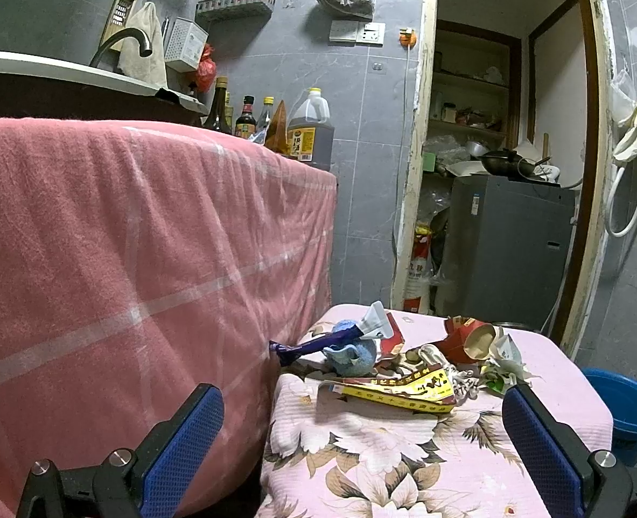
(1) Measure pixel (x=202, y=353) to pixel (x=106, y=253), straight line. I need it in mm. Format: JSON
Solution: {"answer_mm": 126}
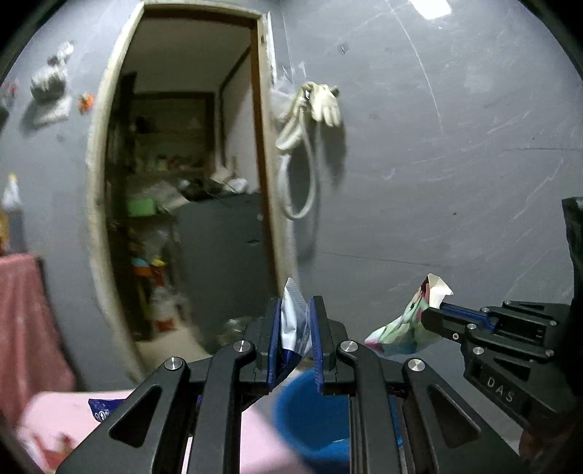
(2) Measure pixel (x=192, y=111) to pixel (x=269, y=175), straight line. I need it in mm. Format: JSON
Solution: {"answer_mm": 1597}
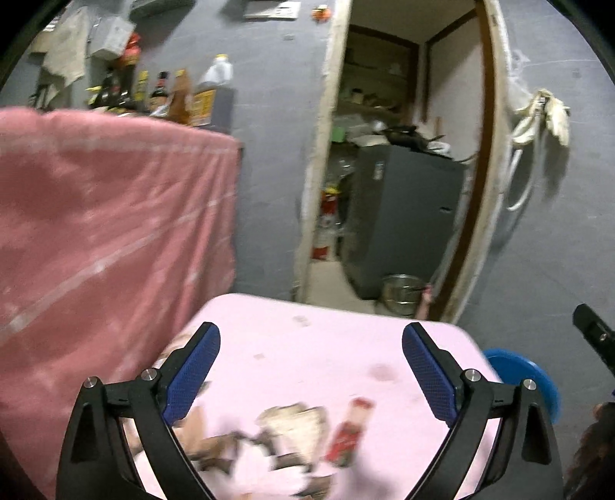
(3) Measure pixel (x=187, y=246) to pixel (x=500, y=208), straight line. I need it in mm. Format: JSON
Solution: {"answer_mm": 1050}
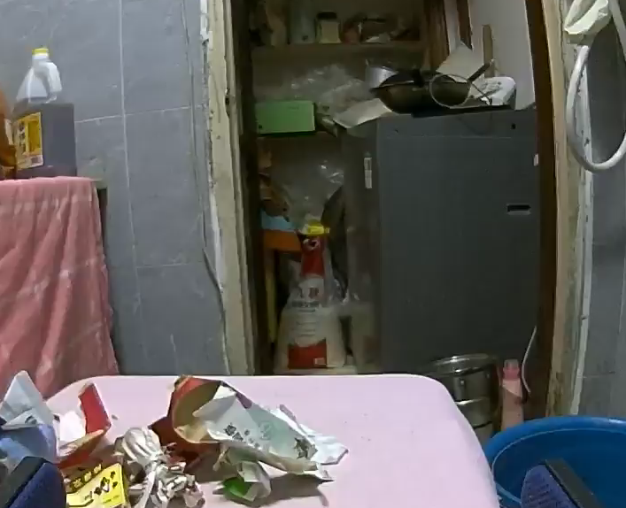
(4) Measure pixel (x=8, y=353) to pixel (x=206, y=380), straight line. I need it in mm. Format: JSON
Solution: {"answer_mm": 316}
